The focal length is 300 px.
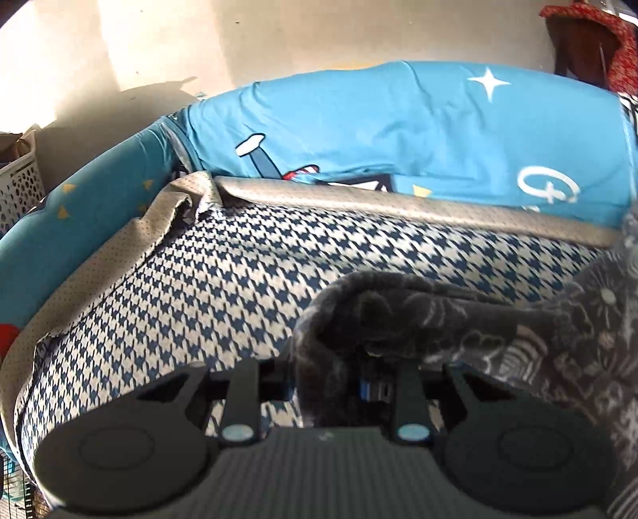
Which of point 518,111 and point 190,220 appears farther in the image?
point 190,220

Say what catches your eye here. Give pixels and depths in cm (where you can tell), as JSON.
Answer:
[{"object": "seat", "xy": [207, 279], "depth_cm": 31.5}, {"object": "jacket", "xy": [398, 315]}]

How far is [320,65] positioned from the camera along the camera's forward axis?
641 mm

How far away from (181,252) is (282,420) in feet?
0.896

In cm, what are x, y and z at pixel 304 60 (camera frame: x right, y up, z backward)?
(-5.4, 55.3, -61.7)

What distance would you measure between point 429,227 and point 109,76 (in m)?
0.746

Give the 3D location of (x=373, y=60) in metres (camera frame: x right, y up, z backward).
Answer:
(0.138, 0.615, -0.682)

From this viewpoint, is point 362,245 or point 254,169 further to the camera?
point 254,169

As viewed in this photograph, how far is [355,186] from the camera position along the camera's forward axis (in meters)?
0.358

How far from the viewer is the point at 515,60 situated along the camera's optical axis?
2.670ft

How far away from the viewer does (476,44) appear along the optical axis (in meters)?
0.737

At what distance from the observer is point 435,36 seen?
68.5 centimetres

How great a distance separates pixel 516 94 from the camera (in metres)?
0.232

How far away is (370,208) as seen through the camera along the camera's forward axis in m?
0.337

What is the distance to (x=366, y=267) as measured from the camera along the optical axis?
0.280m

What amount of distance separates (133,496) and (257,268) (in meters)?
0.275

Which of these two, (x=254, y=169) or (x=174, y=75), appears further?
(x=174, y=75)

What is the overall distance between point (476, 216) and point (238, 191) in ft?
1.066
